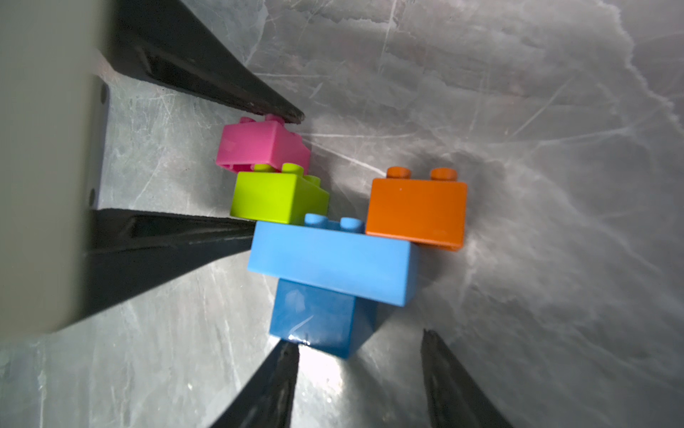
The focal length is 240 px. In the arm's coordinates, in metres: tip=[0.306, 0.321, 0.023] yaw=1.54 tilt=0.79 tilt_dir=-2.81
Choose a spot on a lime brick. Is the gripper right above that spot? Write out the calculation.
Lime brick: at (278, 197)
Going straight down, the gripper lands at: (354, 344)
Error right in the picture ≈ -0.024 m
Error up in the picture ≈ 0.052 m
Picture right, in the arm's axes = (cos(yaw), sin(yaw)) = (cos(1.54), sin(1.54)) = (0.031, 1.000)
Picture up, in the arm's axes = (-sin(yaw), cos(yaw)) = (-1.000, 0.031)
Move = error right × picture right + error up × picture up = -0.024 × (0.031, 1.000) + 0.052 × (-1.000, 0.031) = (-0.053, -0.022) m
Target = tip + move = (0.306, 0.321) + (-0.053, -0.022) = (0.253, 0.299) m
Length of the move = √((-0.053)² + (-0.022)²) = 0.057 m
Lined up (within 0.02 m)? 0.057 ≥ 0.02, so no
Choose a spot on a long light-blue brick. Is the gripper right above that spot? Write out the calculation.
Long light-blue brick: at (333, 267)
Going straight down, the gripper lands at: (354, 344)
Error right in the picture ≈ 0.001 m
Error up in the picture ≈ 0.027 m
Picture right, in the arm's axes = (cos(yaw), sin(yaw)) = (cos(1.54), sin(1.54)) = (0.031, 1.000)
Picture up, in the arm's axes = (-sin(yaw), cos(yaw)) = (-1.000, 0.031)
Move = error right × picture right + error up × picture up = 0.001 × (0.031, 1.000) + 0.027 × (-1.000, 0.031) = (-0.027, 0.002) m
Target = tip + move = (0.306, 0.321) + (-0.027, 0.002) = (0.279, 0.323) m
Length of the move = √((-0.027)² + 0.002²) = 0.027 m
Lined up (within 0.02 m)? 0.027 ≥ 0.02, so no
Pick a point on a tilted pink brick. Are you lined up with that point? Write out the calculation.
Tilted pink brick: at (262, 148)
Going straight down, the gripper lands at: (354, 344)
Error right in the picture ≈ -0.032 m
Error up in the picture ≈ 0.072 m
Picture right, in the arm's axes = (cos(yaw), sin(yaw)) = (cos(1.54), sin(1.54)) = (0.031, 1.000)
Picture up, in the arm's axes = (-sin(yaw), cos(yaw)) = (-1.000, 0.031)
Move = error right × picture right + error up × picture up = -0.032 × (0.031, 1.000) + 0.072 × (-1.000, 0.031) = (-0.073, -0.030) m
Target = tip + move = (0.306, 0.321) + (-0.073, -0.030) = (0.233, 0.291) m
Length of the move = √((-0.073)² + (-0.030)²) = 0.079 m
Lined up (within 0.02 m)? 0.079 ≥ 0.02, so no
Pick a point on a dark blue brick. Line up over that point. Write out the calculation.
Dark blue brick: at (314, 319)
Going straight down, the gripper lands at: (354, 344)
Error right in the picture ≈ -0.006 m
Error up in the picture ≈ 0.011 m
Picture right, in the arm's axes = (cos(yaw), sin(yaw)) = (cos(1.54), sin(1.54)) = (0.031, 1.000)
Picture up, in the arm's axes = (-sin(yaw), cos(yaw)) = (-1.000, 0.031)
Move = error right × picture right + error up × picture up = -0.006 × (0.031, 1.000) + 0.011 × (-1.000, 0.031) = (-0.011, -0.006) m
Target = tip + move = (0.306, 0.321) + (-0.011, -0.006) = (0.295, 0.315) m
Length of the move = √((-0.011)² + (-0.006)²) = 0.013 m
Lined up before moving (within 0.02 m)? 0.013 < 0.02, so yes
